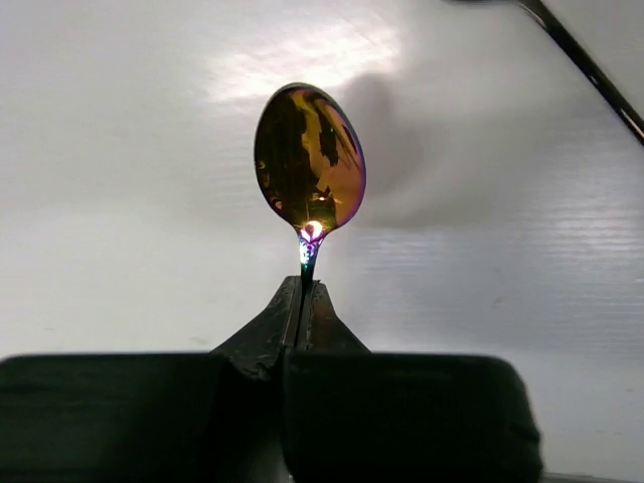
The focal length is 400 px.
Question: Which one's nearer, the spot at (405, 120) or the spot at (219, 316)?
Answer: spot at (405, 120)

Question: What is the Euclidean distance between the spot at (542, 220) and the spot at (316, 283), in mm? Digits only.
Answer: 90

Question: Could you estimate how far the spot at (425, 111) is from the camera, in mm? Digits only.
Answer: 145

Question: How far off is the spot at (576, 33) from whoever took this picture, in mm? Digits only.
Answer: 124

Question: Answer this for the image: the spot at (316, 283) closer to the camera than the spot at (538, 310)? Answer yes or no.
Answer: yes

